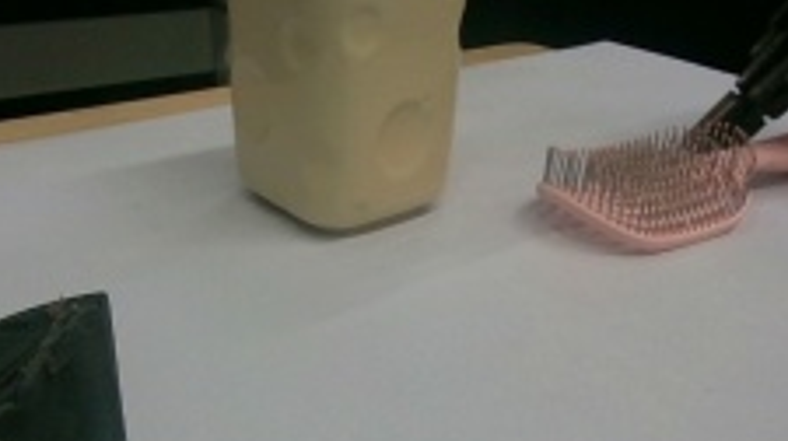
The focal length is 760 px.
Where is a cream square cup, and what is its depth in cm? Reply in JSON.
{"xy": [344, 8], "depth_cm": 28.3}
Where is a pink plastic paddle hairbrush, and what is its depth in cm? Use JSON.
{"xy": [653, 187], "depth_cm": 37.5}
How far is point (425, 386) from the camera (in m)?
0.250
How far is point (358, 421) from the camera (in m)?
0.233
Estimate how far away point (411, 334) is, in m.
0.277
